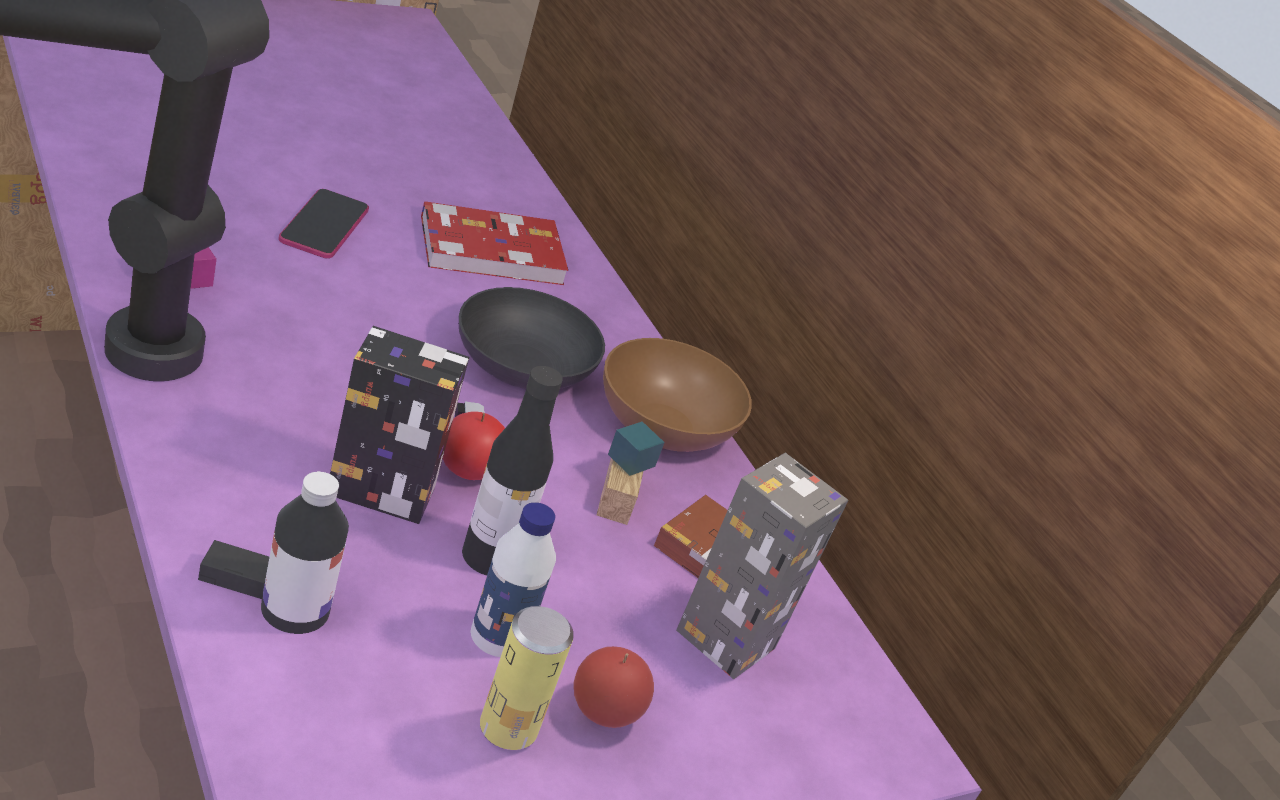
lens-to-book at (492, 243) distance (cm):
187
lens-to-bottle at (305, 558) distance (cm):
123
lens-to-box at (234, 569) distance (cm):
130
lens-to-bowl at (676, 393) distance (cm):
174
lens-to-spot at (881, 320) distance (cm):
179
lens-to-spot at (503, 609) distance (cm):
130
